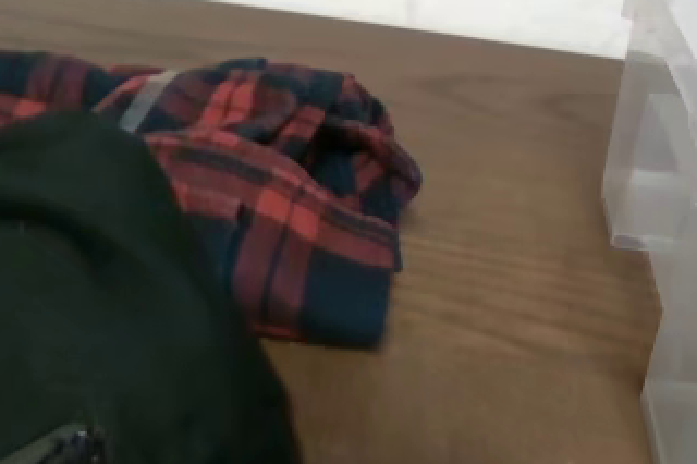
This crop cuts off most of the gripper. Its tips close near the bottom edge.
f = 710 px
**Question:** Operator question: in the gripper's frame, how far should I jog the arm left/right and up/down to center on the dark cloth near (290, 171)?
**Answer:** left by 6.3 cm; down by 5.0 cm

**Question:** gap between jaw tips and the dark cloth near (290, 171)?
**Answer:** 23.0 cm

